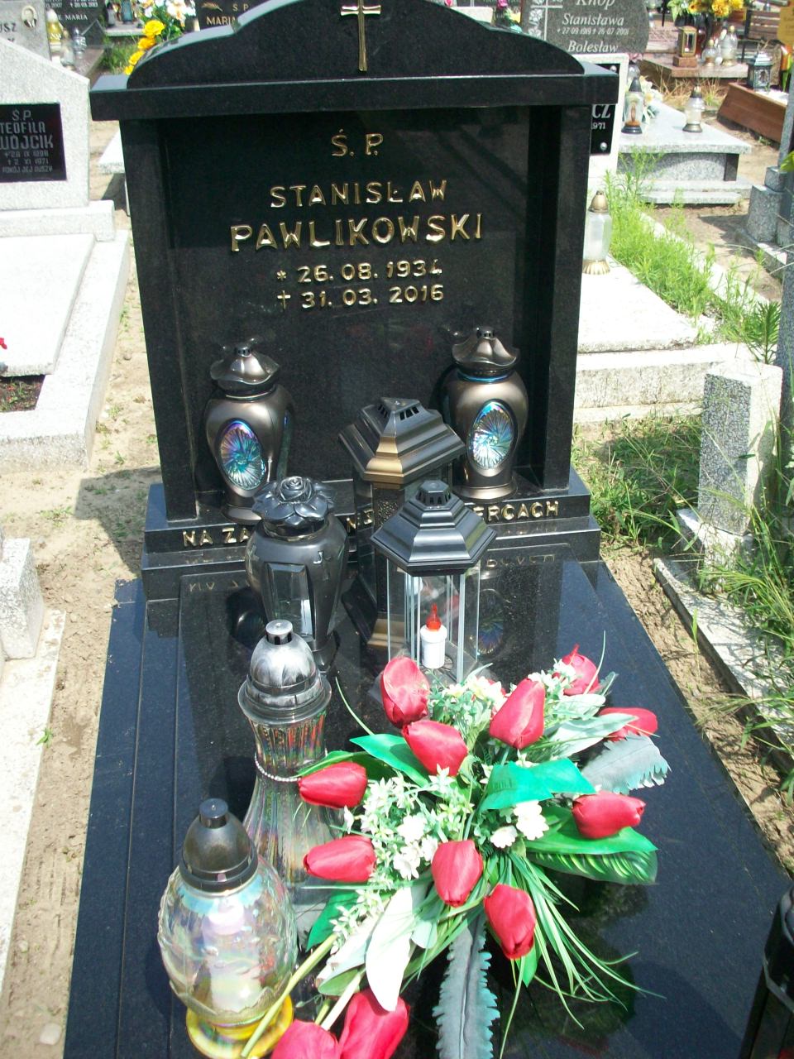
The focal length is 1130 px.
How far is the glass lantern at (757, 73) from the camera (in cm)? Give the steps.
Edges: (762, 49), (758, 91)
Physical size ≈ 29.7 cm
Size in the image = √((762 − 758)² + (91 − 49)²) = 42 px
Depth = focal length × physical size ÷ size in the image = 1130 × 29.7 ÷ 42 = 799.1 cm
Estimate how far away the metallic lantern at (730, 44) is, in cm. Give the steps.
Edges: (730, 26), (729, 65)
Physical size ≈ 32.1 cm
Size in the image = √((730 − 729)² + (65 − 26)²) = 39 px
Depth = focal length × physical size ÷ size in the image = 1130 × 32.1 ÷ 39 = 930.1 cm
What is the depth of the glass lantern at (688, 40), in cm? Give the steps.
Edges: (687, 25), (686, 57)
Physical size ≈ 27.1 cm
Size in the image = √((687 − 686)² + (57 − 25)²) = 32 px
Depth = focal length × physical size ÷ size in the image = 1130 × 27.1 ÷ 32 = 957.0 cm
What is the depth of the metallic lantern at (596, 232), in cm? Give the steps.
Edges: (600, 190), (595, 275)
Physical size ≈ 30.2 cm
Size in the image = √((600 − 595)² + (275 − 190)²) = 85 px
Depth = focal length × physical size ÷ size in the image = 1130 × 30.2 ÷ 85 = 401.5 cm
